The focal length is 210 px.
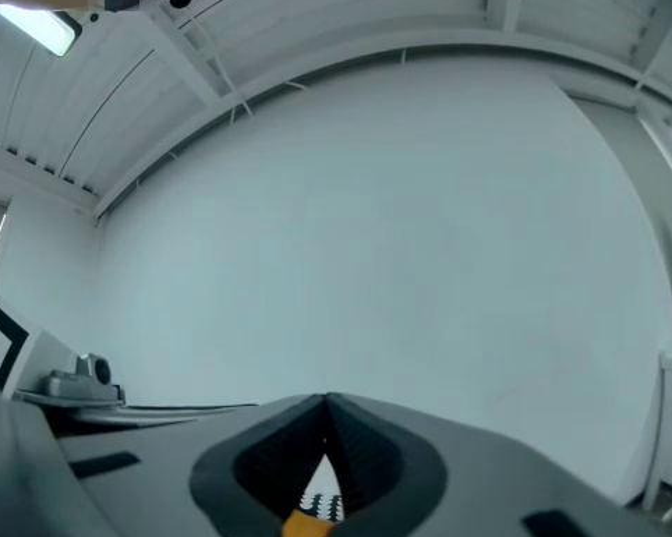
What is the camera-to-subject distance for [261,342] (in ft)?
2.311

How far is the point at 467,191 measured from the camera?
68.9 cm

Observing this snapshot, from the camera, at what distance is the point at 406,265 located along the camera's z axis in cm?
66.4

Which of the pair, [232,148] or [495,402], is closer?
[495,402]

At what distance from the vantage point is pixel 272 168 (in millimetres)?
954

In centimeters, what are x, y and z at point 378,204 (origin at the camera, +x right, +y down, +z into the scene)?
(15.6, -23.6, 75.6)

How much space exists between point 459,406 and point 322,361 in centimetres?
44.4

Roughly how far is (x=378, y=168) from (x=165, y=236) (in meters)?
1.218

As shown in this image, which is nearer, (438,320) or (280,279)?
(438,320)

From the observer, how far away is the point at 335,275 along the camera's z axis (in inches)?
28.05

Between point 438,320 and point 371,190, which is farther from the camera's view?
point 371,190

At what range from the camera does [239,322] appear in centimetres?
75.1

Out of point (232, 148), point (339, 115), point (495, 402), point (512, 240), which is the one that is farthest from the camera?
point (232, 148)

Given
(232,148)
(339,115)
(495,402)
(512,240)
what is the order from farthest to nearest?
(232,148) → (339,115) → (512,240) → (495,402)

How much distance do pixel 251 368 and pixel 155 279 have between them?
831mm

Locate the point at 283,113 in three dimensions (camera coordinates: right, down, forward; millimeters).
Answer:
(-297, -921, 1090)

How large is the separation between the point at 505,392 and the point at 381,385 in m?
0.386

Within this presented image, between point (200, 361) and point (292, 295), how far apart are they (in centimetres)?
51.9

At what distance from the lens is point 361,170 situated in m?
0.821

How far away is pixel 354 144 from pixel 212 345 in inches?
41.55

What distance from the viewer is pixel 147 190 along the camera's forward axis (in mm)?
1313

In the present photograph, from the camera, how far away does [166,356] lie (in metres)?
0.800

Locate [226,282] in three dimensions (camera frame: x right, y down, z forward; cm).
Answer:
(-46.1, 5.3, 82.1)
